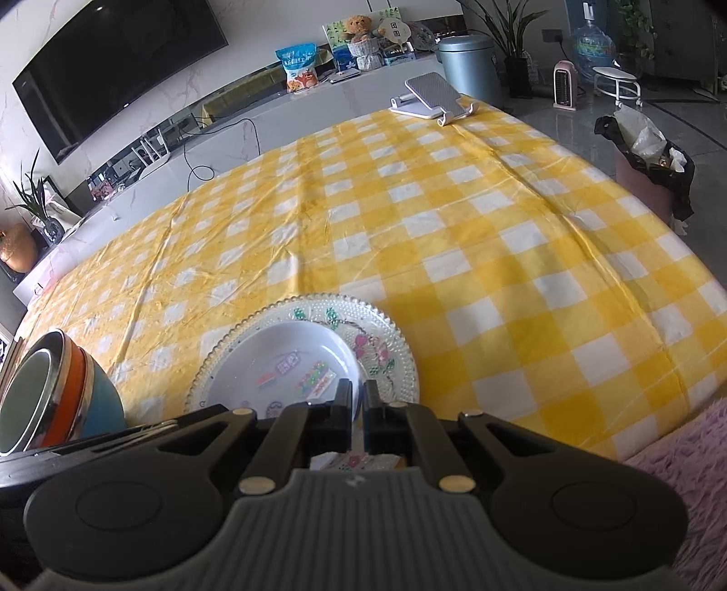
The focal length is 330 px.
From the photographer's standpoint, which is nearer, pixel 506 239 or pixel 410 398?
pixel 410 398

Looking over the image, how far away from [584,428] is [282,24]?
177.6 centimetres

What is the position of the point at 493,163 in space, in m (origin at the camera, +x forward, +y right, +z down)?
(0.299, 0.135, -0.141)

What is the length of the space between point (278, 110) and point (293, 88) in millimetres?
204

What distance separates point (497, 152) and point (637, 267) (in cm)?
19.8

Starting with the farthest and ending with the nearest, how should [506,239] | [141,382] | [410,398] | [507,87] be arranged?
[507,87]
[141,382]
[506,239]
[410,398]

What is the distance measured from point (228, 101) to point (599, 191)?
1739 millimetres

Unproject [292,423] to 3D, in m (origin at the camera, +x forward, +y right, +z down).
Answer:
(0.084, -0.017, 0.030)

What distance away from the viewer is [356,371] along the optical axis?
0.153m

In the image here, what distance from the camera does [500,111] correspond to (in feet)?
1.275

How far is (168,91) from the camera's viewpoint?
1.258 m

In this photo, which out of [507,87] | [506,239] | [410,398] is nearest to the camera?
[410,398]

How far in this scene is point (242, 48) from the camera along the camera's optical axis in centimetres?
120.6

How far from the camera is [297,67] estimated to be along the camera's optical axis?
1.293 m

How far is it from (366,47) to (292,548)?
167.6 cm

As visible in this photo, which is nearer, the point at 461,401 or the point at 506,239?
the point at 461,401

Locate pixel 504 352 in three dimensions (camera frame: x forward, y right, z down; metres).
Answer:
(0.175, 0.081, 0.025)

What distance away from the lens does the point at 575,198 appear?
236 millimetres

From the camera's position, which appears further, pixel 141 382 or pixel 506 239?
pixel 141 382

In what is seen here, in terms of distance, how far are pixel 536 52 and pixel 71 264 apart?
3012 millimetres

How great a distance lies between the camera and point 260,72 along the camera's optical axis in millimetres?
1345

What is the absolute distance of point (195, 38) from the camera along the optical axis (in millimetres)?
1048

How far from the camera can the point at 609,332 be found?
0.518 feet
